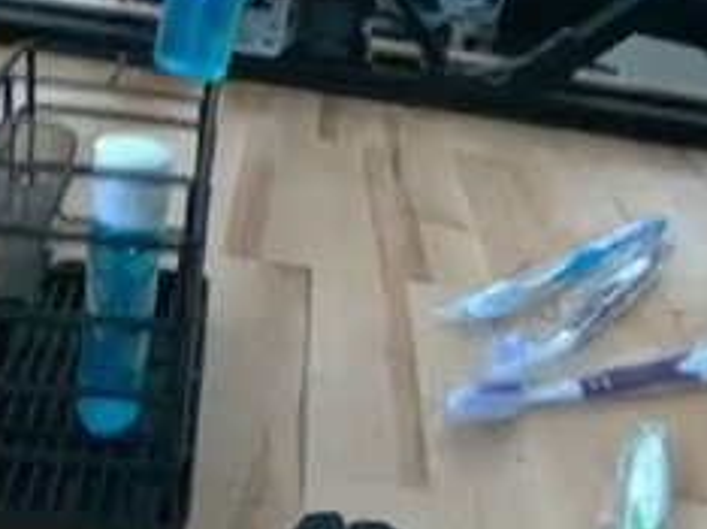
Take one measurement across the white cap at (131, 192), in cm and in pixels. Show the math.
Actual size ~ 3.0 cm
Edge pixels: (130, 227), (135, 134)
Size in the image = sqrt((135 - 130)**2 + (227 - 134)**2) = 93 px
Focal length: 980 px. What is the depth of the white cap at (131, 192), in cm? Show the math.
Distance from the camera = focal length * actual size / size in the image = 980 * 3.0 / 93 = 31.6 cm
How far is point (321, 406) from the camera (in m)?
0.393
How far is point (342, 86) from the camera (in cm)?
73.5
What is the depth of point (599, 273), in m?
0.519
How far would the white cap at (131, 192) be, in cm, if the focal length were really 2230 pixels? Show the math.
Distance from the camera = focal length * actual size / size in the image = 2230 * 3.0 / 93 = 71.9 cm
